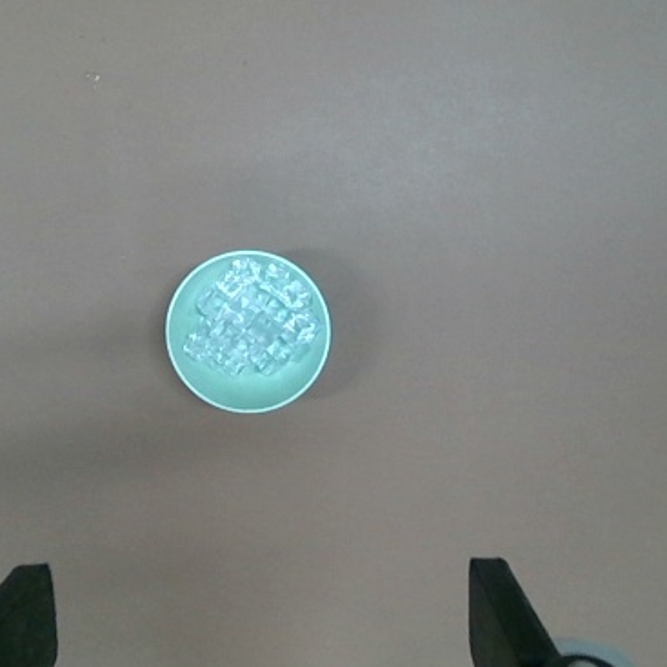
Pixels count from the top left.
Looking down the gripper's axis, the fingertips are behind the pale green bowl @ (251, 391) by 43.9 cm.
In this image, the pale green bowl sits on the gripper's left.
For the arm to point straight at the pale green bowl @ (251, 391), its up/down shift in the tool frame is 5.5 cm down.
